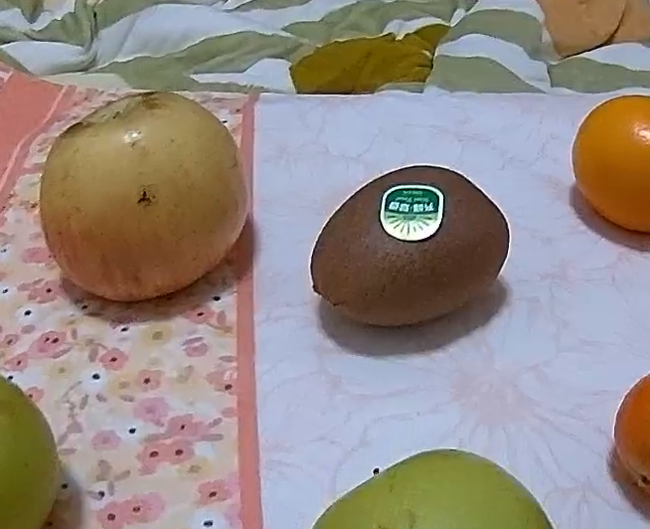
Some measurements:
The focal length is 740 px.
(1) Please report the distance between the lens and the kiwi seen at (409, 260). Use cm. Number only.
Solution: 21.7
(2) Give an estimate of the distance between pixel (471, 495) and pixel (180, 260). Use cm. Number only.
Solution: 14.0
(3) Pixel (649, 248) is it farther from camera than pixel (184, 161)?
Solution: Yes
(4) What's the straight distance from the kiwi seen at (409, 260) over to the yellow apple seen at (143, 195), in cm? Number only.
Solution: 8.4
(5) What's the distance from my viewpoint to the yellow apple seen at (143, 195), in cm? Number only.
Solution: 22.5
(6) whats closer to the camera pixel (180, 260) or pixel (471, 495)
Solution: pixel (471, 495)
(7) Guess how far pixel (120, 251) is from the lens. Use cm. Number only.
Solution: 22.9
